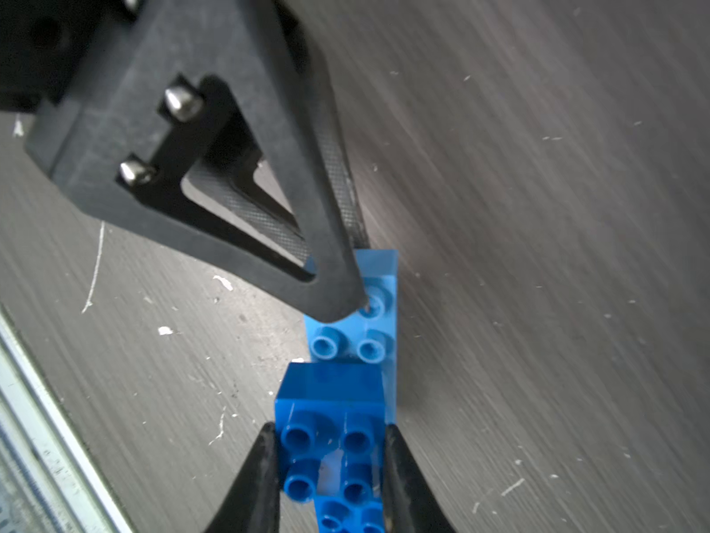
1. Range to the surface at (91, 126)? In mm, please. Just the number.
66
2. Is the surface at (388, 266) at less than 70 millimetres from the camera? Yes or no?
no
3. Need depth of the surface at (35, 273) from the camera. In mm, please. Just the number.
231
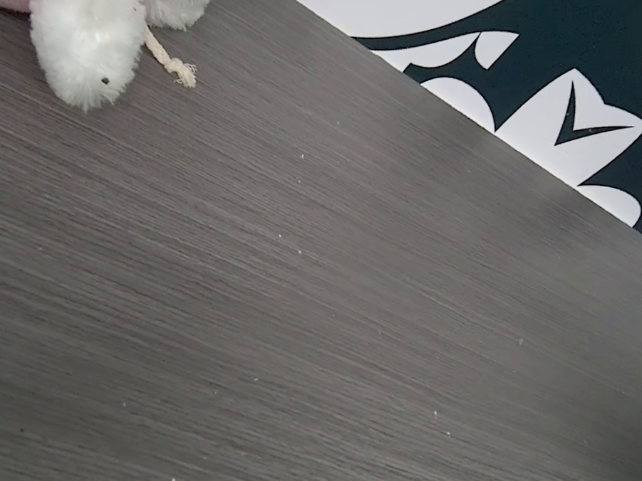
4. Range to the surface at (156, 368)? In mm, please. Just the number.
207
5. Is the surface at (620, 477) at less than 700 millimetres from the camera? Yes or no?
yes
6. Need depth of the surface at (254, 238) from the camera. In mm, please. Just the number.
280
